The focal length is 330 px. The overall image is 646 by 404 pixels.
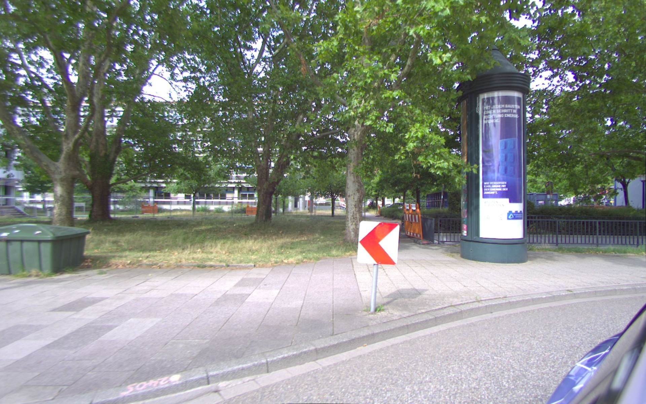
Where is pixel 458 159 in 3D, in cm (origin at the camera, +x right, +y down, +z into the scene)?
(310, -82, 742)

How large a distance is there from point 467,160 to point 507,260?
2.44 m

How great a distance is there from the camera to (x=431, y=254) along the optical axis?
8.86 m

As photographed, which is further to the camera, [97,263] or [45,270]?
[97,263]

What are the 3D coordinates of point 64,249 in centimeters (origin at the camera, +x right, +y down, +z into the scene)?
(-485, 94, 638)

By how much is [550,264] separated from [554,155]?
11212 millimetres

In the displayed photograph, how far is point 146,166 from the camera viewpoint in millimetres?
23979

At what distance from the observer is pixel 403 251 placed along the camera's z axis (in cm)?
917

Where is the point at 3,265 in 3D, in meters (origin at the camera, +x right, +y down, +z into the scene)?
(-5.80, 1.19, 6.14)

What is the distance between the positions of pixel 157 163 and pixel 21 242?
59.3 ft

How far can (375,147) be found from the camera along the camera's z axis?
1003 inches

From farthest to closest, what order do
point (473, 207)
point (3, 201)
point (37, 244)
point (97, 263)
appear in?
point (3, 201) → point (473, 207) → point (97, 263) → point (37, 244)

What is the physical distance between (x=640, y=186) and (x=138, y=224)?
107 feet

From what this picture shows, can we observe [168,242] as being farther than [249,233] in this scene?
No

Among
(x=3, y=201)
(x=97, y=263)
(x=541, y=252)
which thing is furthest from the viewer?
(x=3, y=201)

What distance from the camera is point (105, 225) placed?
1870 centimetres

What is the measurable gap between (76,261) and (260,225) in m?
11.4

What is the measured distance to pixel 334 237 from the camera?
13.1m

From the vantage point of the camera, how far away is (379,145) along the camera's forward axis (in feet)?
79.4

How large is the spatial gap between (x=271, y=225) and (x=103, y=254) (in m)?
10.4

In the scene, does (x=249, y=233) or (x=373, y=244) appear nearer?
(x=373, y=244)

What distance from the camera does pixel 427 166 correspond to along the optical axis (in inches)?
290

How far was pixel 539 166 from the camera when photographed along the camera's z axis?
1637cm
